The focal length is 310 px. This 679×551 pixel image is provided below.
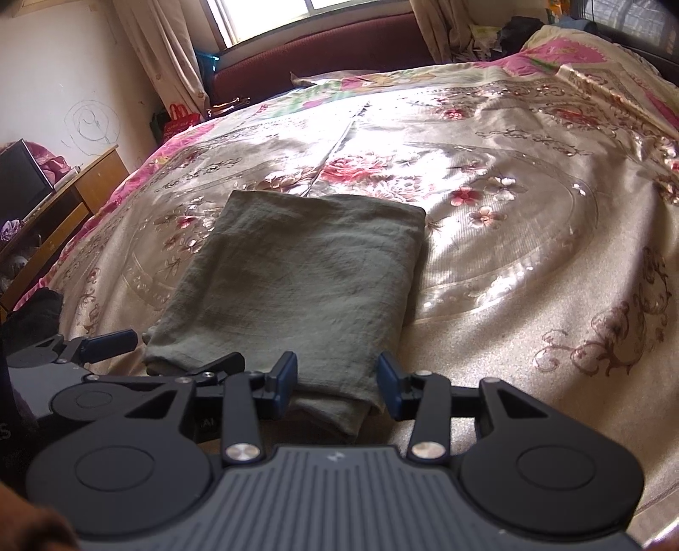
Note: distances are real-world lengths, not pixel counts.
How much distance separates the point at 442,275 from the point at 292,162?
1.294 ft

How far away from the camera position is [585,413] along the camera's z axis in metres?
0.14

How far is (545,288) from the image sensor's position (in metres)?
0.21

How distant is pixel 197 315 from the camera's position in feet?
0.80

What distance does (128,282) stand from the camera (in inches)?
15.57

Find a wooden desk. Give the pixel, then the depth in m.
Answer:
(71, 198), 1.124 m

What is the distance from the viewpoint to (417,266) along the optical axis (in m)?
0.28

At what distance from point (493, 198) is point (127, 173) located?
1.81 meters

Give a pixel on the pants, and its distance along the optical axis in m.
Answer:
(296, 288), 0.252 m

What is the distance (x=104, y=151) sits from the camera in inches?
67.07

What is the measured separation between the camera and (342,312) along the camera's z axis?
0.21 meters

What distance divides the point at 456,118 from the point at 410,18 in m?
1.76

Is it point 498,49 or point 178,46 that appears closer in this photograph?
point 498,49

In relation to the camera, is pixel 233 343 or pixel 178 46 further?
pixel 178 46

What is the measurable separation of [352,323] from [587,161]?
42.8 cm

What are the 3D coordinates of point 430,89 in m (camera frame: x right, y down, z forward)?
(0.254, -0.520, 0.700)

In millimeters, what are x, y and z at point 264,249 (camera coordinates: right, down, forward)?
(-62, -31, 274)

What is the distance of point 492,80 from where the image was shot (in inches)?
25.14

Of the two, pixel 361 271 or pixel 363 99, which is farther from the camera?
pixel 363 99
